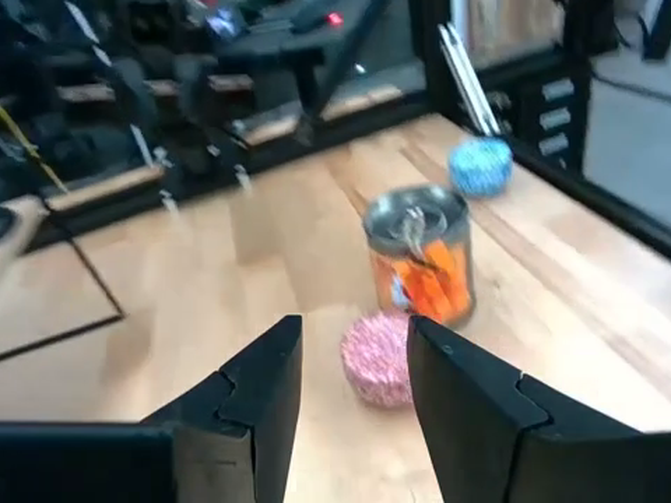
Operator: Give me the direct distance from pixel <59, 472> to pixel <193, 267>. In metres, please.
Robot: 0.482 m
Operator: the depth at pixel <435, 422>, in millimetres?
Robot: 88 mm
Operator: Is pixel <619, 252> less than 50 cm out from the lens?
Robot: Yes
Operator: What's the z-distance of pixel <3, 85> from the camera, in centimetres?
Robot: 275.5 cm
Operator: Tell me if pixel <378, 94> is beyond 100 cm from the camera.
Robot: No
